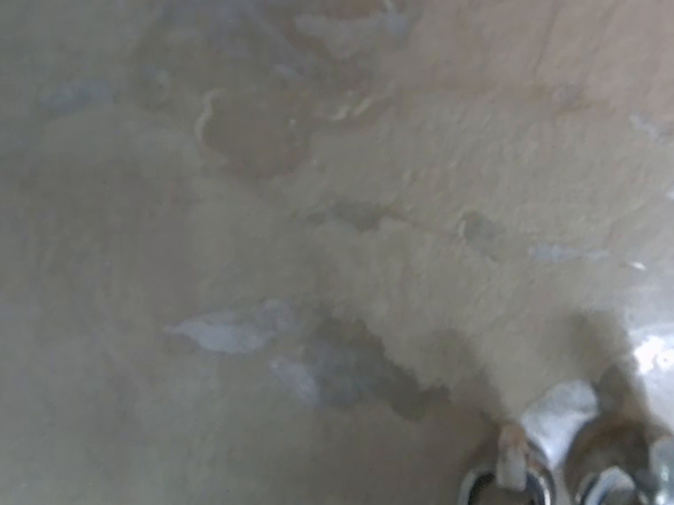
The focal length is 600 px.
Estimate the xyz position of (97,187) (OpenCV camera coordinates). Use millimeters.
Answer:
(-30, -8, 94)

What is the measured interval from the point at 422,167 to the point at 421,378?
0.03m

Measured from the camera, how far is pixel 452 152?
0.08 m

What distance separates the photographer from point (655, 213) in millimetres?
76

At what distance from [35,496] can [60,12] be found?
7.0 cm

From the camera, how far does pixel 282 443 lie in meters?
0.10

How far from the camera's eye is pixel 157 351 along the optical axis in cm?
10.0

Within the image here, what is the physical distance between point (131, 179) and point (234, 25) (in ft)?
0.08

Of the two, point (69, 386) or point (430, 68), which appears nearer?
point (430, 68)

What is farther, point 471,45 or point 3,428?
point 3,428

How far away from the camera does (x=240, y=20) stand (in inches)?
3.23

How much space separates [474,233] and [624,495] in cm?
4.6

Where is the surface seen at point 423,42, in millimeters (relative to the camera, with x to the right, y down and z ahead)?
(11, -26, 77)

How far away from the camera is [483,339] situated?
0.09 meters

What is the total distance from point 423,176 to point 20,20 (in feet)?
0.17

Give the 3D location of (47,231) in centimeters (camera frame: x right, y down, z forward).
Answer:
(-3.7, -0.3, 9.7)

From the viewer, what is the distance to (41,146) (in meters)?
0.09

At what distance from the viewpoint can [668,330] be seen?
0.263 feet

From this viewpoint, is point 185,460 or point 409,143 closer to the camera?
point 409,143

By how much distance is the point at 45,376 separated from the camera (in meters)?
0.10
